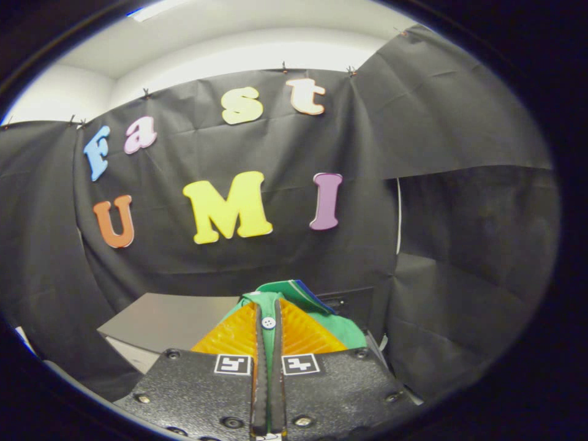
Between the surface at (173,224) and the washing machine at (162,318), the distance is 21 in.
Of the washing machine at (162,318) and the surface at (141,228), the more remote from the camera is the surface at (141,228).
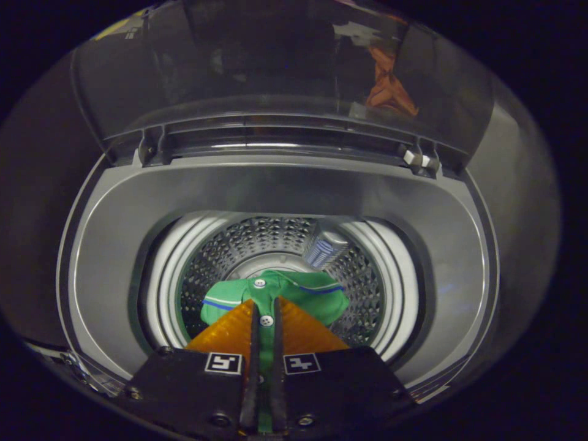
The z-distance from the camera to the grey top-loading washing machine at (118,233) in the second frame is 5 in.
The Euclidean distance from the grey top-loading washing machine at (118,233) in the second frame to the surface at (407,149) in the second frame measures 11 in.
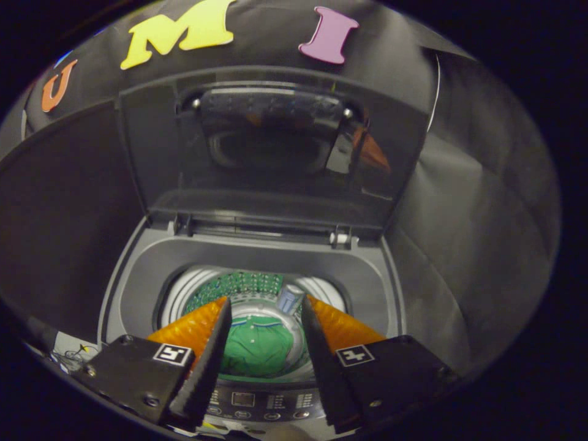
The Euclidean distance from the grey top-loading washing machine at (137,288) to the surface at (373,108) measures 15 in.
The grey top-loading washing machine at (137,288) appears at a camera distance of 7 in.
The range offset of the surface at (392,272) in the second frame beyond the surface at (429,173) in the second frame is 2 in.
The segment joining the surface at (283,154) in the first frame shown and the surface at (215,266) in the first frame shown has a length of 26 in.
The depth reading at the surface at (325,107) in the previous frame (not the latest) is 5 in.
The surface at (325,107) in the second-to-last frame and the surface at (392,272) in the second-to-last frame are 7 in apart.
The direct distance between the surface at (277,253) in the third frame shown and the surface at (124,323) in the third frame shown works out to 9 in.
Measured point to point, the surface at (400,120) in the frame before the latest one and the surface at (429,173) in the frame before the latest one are 2 in apart.
